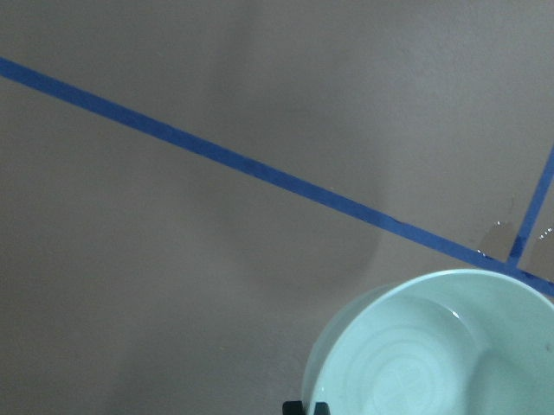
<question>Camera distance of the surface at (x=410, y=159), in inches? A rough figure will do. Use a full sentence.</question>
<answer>The surface at (x=410, y=159) is at a depth of 11 in.</answer>
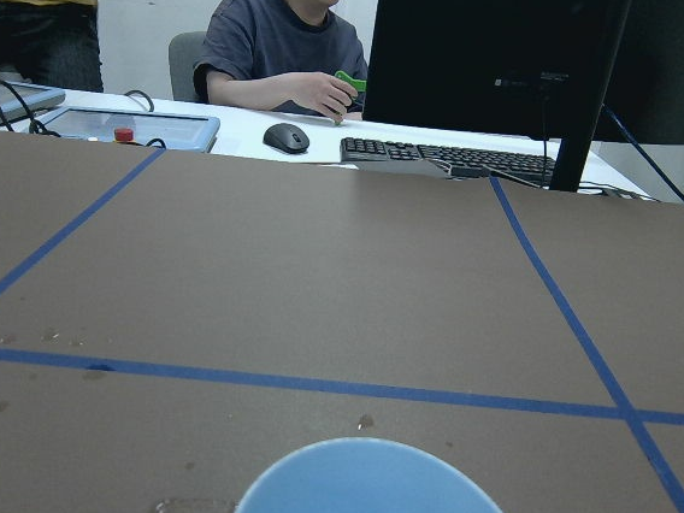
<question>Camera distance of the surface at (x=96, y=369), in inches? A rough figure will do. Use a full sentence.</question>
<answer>The surface at (x=96, y=369) is at a depth of 12 in.</answer>
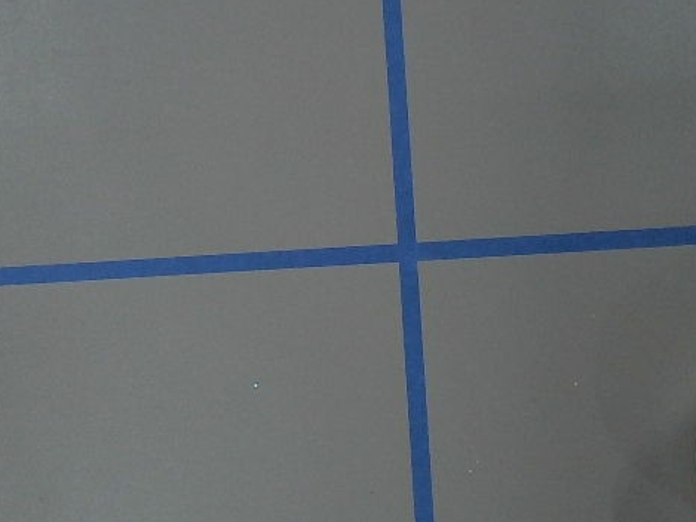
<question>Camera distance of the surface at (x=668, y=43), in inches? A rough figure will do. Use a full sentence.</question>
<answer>The surface at (x=668, y=43) is at a depth of 15 in.</answer>
